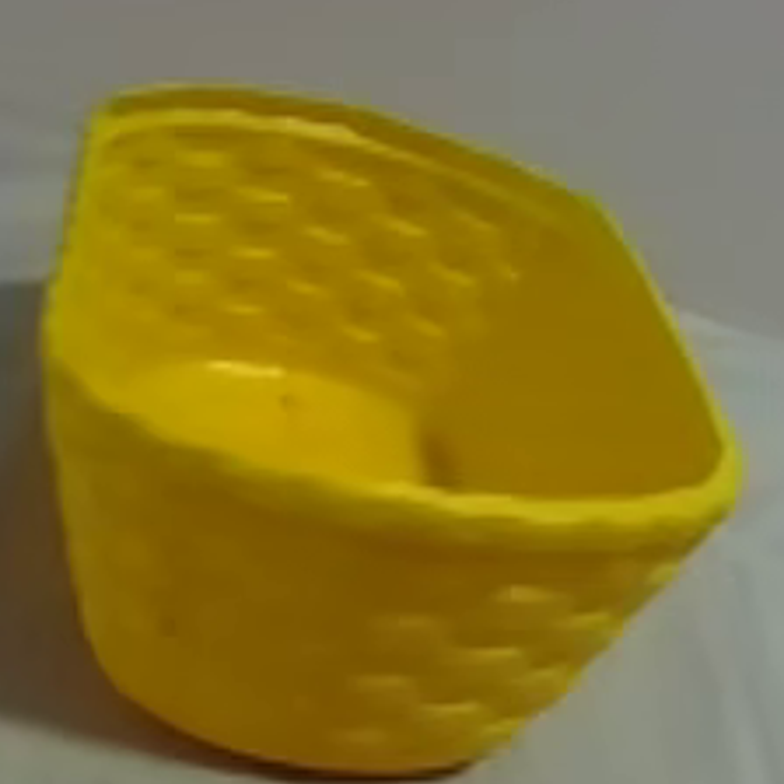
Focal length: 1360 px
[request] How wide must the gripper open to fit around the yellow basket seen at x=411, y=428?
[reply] About 6.6 inches
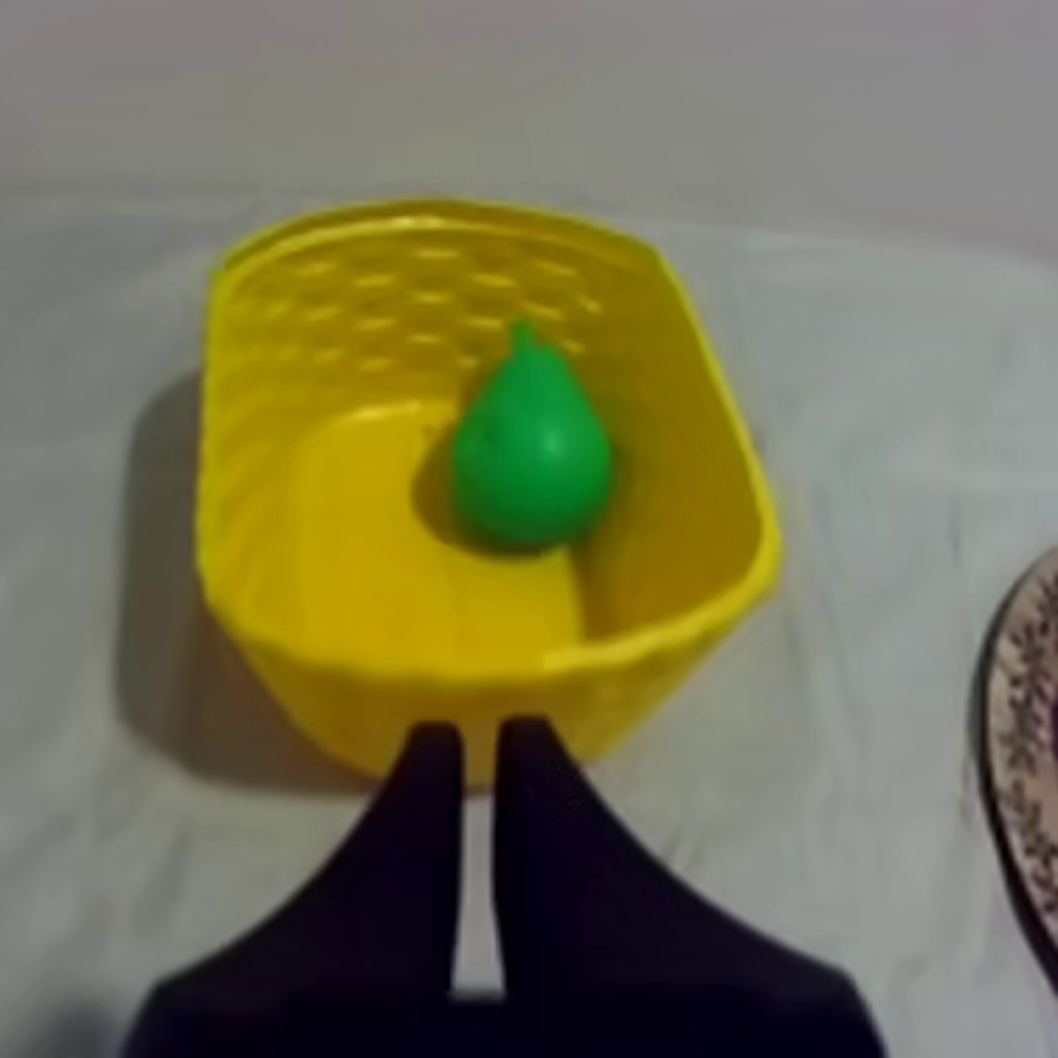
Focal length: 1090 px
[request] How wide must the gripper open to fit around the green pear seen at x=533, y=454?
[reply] About 2.7 inches
